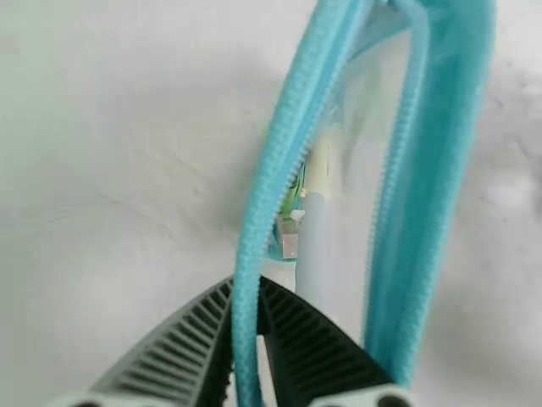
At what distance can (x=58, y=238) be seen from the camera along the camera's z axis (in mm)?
316

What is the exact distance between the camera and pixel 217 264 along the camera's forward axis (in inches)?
11.85

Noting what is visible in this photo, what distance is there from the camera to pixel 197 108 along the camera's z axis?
30.9cm

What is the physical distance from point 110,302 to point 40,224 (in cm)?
8.8

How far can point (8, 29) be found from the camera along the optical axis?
330mm

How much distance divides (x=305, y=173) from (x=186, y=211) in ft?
0.325

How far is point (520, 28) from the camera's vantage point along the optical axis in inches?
11.21

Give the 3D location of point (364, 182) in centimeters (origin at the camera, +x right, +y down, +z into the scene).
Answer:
(7.2, -1.7, 29.2)

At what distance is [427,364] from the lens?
0.922ft

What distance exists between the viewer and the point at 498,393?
27.6cm

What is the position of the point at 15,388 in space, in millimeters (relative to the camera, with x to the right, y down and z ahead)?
(-210, 151, 312)

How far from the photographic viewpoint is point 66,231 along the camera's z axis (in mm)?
315

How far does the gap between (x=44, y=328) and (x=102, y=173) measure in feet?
0.442

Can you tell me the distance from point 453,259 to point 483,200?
0.048 metres

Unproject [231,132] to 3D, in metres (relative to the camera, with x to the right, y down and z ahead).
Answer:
(-0.031, -0.058, 0.305)

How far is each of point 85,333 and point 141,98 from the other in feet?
0.640

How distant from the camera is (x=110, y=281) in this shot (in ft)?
1.015

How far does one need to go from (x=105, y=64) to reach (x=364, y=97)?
214 millimetres
